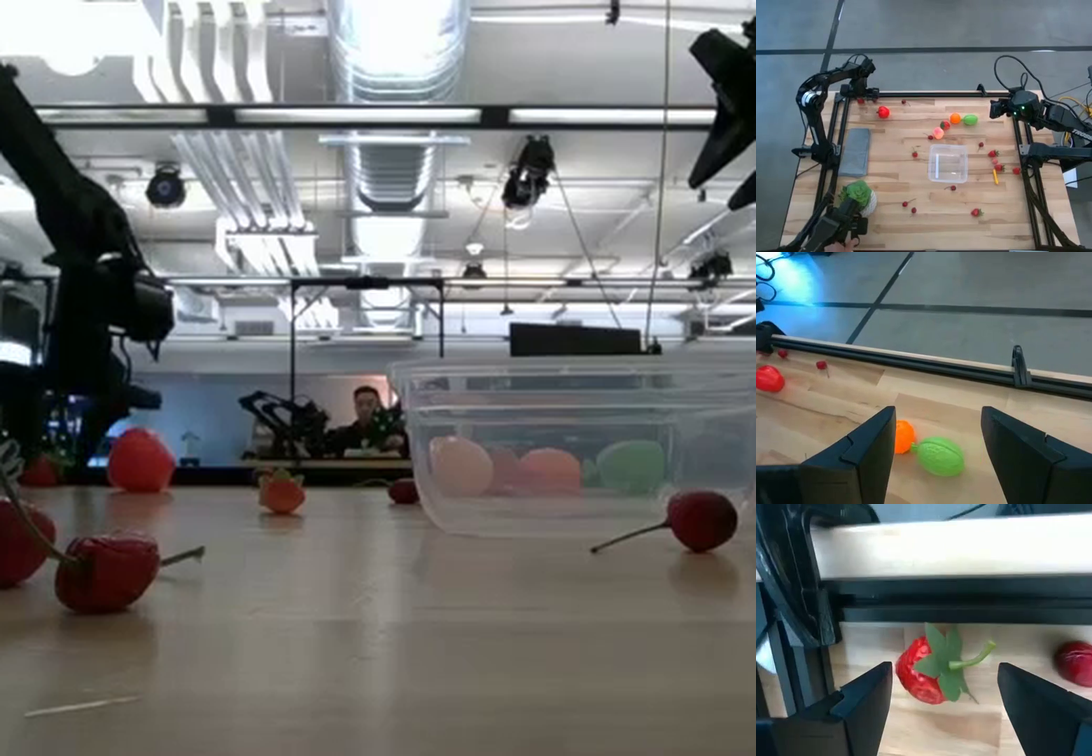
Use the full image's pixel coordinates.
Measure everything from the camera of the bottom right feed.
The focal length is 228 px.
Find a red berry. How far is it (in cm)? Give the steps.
Pixel: (1084, 663)
Edge pixels: (1076, 684), (1091, 644)
Size in pixels = √((1091 − 1076)² + (684 − 644)²) = 43 px
Physical size ≈ 2.0 cm
Depth = focal length × physical size ÷ size in pixels = 228 × 2.0 ÷ 43 = 10.6 cm
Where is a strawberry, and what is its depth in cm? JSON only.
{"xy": [924, 672], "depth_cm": 10.8}
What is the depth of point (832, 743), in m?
0.052
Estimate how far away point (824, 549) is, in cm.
11.8
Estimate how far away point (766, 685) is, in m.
0.152
